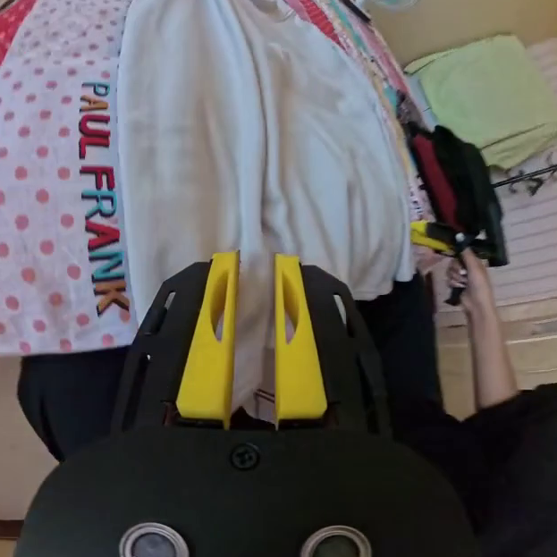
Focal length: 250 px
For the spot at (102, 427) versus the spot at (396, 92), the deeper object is the spot at (396, 92).
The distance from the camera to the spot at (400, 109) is 0.733 m.
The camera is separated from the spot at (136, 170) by 0.151 m.
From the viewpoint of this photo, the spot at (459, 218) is 0.701 m away.
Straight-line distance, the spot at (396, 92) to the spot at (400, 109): 0.153 m.
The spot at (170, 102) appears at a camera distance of 0.164 m.
